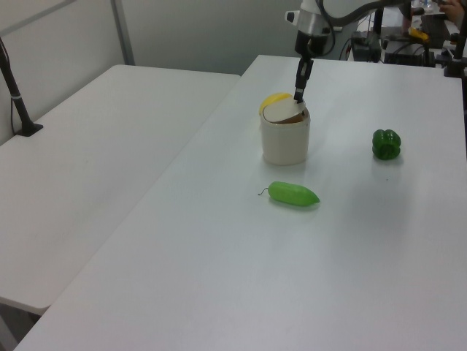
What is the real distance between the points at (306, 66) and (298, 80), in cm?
4.0
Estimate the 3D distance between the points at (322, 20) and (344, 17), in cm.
12.6
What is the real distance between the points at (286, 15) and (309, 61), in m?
0.14
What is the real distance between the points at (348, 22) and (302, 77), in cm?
20.4
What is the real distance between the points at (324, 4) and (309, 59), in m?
0.18
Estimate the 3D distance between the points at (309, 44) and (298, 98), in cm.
15.2
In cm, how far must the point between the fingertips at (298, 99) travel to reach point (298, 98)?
1.5
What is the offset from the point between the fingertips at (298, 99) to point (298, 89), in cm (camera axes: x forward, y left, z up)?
-2.8, 0.4, 2.0
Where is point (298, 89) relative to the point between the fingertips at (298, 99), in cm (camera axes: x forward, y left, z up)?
-2.9, 0.2, 2.0
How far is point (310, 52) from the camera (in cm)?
109.3
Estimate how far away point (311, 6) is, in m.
1.04
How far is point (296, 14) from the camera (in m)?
1.09
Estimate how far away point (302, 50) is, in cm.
109.8
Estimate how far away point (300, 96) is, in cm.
118.1
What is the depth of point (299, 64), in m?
1.13
